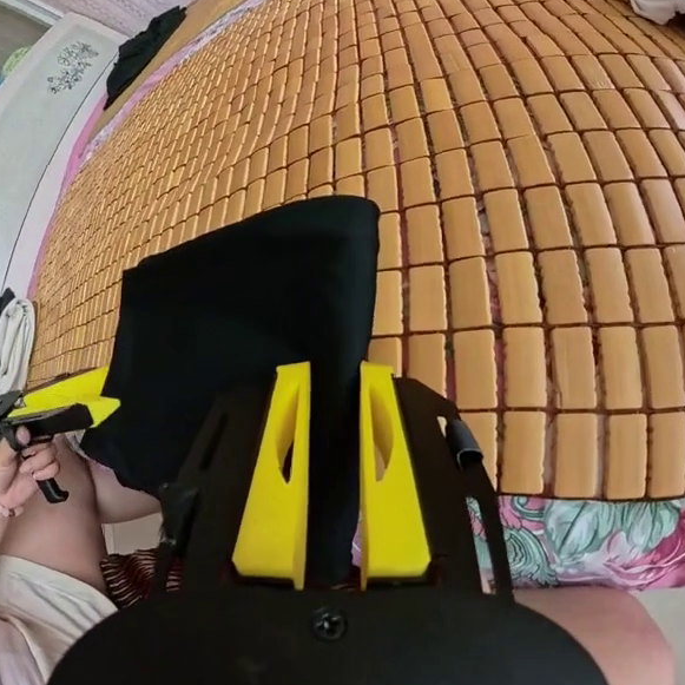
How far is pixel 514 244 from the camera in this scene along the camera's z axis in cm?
19.4

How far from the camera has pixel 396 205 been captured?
24.3 centimetres

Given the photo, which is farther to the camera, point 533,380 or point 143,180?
point 143,180

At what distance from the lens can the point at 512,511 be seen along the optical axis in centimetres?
16.6

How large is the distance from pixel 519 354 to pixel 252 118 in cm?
45.1

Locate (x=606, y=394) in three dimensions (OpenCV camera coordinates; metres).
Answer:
(0.150, 0.027, 0.152)

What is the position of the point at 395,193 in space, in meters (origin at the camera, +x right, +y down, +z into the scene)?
(0.042, -0.117, 0.246)

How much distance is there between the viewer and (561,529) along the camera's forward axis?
0.490ft

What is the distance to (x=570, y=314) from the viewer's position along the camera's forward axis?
0.560 ft

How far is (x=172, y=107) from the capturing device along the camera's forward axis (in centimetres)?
59.2

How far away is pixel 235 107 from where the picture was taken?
1.430 ft

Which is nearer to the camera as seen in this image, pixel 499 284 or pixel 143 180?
pixel 499 284

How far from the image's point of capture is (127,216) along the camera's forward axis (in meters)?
0.540

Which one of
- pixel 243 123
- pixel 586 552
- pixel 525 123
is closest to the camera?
pixel 586 552

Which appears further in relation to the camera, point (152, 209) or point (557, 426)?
point (152, 209)

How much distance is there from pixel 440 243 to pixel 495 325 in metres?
0.070

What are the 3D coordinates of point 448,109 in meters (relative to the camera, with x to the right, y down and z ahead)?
(0.092, -0.202, 0.239)

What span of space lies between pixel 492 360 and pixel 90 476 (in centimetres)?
80.1

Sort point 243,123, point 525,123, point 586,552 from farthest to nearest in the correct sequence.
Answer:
point 243,123
point 525,123
point 586,552

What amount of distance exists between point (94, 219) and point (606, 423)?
39.55 inches

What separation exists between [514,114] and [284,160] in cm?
22.9

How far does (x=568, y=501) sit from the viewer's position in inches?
5.92

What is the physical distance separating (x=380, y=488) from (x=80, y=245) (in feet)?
3.210
